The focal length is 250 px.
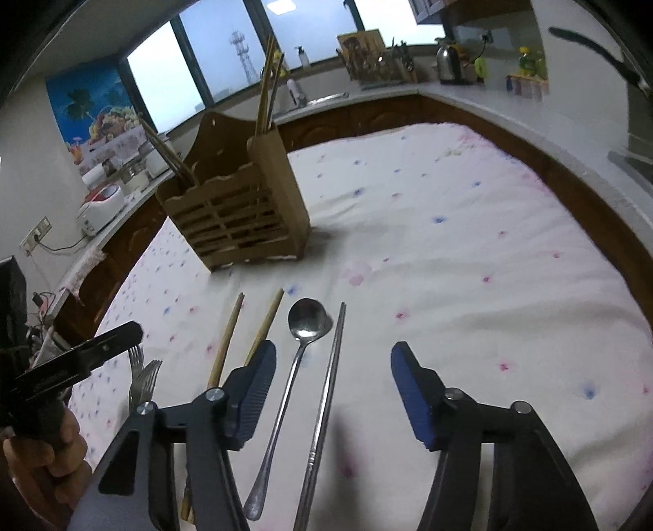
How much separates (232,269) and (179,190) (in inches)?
4.89

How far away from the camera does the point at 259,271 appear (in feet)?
0.915

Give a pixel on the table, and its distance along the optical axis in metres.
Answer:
(469, 253), 0.207 metres

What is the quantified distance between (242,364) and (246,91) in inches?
76.30

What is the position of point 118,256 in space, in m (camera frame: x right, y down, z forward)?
(-0.978, -0.104, 0.841)

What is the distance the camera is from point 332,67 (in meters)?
1.238

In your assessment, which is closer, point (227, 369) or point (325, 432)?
point (325, 432)

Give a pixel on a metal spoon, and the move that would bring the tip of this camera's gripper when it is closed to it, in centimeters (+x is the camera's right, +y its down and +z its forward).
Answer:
(303, 326), offset (-2.3, 0.1, 6.8)

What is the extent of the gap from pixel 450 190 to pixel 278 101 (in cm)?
167.7

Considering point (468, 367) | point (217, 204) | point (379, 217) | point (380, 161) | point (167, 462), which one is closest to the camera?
point (167, 462)

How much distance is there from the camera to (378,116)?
1.042m

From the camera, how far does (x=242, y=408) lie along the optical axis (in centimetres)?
7.1

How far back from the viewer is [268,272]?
0.897 ft

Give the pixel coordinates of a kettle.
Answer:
(449, 61)

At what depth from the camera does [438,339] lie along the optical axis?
0.539 ft

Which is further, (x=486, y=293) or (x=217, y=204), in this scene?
(x=217, y=204)

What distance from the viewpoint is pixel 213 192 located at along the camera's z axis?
22.3 centimetres

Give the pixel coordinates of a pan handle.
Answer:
[599,50]

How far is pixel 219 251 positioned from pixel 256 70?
193.5cm

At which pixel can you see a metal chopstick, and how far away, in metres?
(328, 388), 0.164 metres

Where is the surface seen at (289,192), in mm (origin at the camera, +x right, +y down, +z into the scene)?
(-45, -92, 254)

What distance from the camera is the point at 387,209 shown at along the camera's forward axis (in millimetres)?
292
